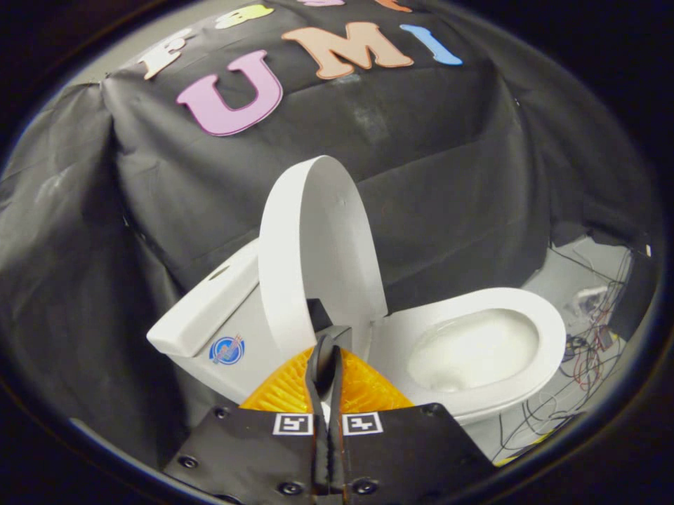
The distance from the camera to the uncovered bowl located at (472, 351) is 37.7 cm.
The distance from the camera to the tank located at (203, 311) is 21.6 cm.
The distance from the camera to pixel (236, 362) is 22.2 cm.
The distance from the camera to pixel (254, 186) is 56.8 cm.
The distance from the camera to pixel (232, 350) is 22.6 cm.
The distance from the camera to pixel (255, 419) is 5.8 cm.
